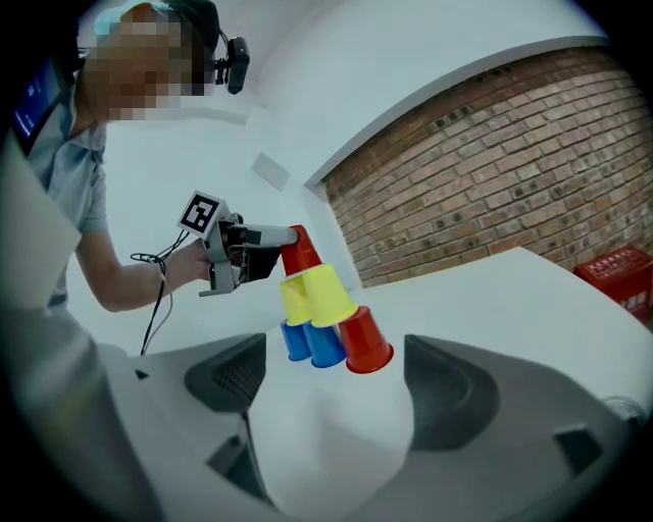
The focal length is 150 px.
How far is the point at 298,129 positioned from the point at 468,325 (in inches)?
44.95

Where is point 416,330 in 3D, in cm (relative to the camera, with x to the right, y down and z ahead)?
(13.8, 11.7, 22.1)

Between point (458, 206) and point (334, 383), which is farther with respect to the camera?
point (458, 206)

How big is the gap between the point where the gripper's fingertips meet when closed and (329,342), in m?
0.138

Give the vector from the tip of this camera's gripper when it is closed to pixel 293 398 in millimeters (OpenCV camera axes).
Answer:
(-46, 134, 55)

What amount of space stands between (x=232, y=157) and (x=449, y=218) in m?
1.200

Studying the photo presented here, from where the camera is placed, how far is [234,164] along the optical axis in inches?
28.72

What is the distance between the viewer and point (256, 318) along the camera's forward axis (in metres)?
0.600

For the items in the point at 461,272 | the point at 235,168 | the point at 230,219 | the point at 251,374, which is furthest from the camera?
the point at 235,168

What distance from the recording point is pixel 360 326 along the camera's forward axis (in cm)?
18.2

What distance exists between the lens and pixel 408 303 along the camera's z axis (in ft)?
1.113

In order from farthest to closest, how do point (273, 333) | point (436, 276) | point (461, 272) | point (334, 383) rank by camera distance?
point (273, 333) → point (436, 276) → point (461, 272) → point (334, 383)

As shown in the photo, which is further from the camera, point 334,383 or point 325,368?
point 325,368

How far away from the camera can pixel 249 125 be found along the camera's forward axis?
2.667ft

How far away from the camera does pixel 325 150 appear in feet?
2.283

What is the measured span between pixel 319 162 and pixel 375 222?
0.440 m

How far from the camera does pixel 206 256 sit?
0.197 metres

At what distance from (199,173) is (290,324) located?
881 mm

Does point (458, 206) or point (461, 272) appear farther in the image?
point (458, 206)

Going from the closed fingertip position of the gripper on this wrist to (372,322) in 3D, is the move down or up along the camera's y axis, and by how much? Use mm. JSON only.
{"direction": "down", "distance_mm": 30}

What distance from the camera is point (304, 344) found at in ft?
0.872

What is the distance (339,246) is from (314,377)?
750mm

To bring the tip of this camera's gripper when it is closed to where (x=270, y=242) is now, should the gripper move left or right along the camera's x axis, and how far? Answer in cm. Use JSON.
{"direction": "left", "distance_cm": 8.5}

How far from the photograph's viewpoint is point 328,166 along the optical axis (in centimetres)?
77.2

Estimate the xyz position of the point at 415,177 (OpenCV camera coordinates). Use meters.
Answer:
(0.379, -0.373, 0.605)

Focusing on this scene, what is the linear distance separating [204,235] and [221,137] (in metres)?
1.064

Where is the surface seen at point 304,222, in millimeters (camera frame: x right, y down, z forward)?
(-156, -203, 828)
